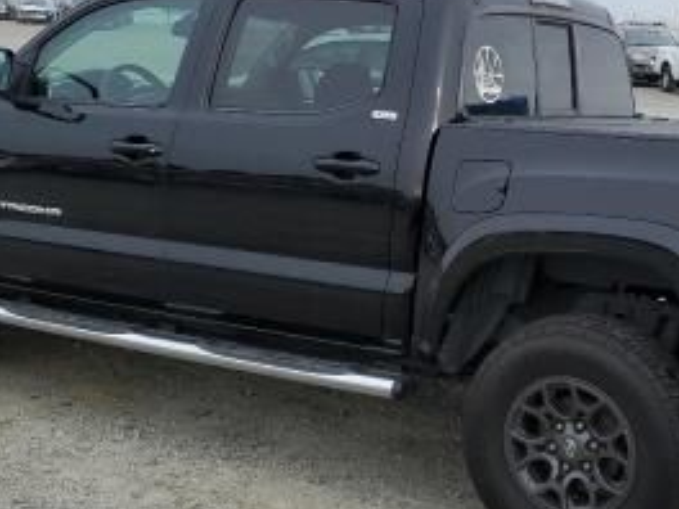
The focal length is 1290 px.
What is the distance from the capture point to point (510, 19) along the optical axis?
4703 mm

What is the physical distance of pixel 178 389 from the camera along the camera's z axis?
5.72 meters

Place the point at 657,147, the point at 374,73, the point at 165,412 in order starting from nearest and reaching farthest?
the point at 657,147, the point at 374,73, the point at 165,412

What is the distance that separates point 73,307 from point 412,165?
172 centimetres

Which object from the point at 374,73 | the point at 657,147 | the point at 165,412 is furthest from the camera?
the point at 165,412

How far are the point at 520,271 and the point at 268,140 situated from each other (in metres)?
1.04

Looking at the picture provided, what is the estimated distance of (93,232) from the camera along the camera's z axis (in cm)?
508

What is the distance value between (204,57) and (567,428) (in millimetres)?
1984

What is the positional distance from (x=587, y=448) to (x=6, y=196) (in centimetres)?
267

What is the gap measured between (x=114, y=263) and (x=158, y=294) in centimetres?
23

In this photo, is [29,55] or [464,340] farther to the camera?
[29,55]

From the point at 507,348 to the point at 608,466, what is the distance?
48 cm

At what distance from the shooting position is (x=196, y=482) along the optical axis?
184 inches

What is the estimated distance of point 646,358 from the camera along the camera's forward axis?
373 centimetres

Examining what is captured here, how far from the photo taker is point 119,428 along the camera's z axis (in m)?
5.23

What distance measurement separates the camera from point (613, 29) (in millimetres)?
5563

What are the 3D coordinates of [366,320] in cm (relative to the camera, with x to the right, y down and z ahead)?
(9, 22, 436)

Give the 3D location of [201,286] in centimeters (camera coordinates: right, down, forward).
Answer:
(-49, 12, 476)

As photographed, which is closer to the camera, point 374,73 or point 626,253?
point 626,253

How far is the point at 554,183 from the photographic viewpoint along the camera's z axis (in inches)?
154

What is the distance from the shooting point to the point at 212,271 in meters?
4.72

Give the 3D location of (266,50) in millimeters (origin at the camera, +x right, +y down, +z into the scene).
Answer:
(-263, -747, 4765)
